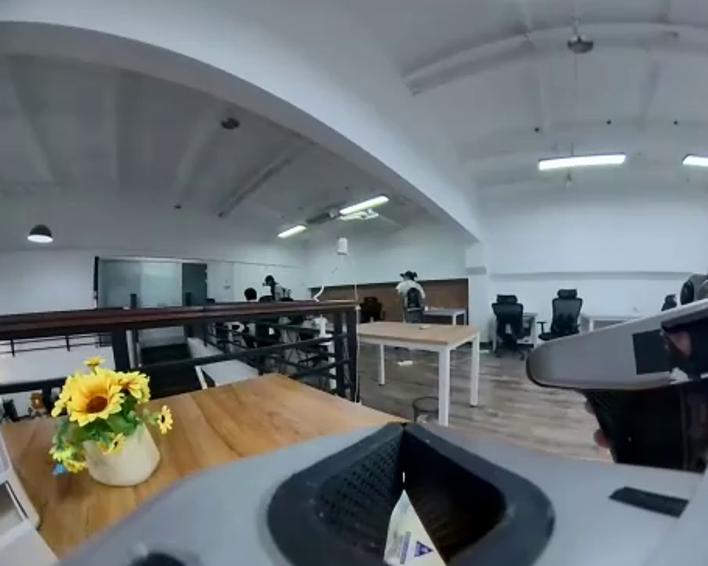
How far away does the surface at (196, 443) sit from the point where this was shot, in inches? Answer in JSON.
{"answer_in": 14.3}
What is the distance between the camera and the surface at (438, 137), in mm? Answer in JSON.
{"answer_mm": 2863}
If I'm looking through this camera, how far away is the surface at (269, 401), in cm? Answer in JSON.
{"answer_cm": 56.5}
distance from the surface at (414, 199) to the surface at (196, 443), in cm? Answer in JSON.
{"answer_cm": 267.4}
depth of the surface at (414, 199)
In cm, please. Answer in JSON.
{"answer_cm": 252.8}
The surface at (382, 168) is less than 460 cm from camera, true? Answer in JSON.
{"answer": true}
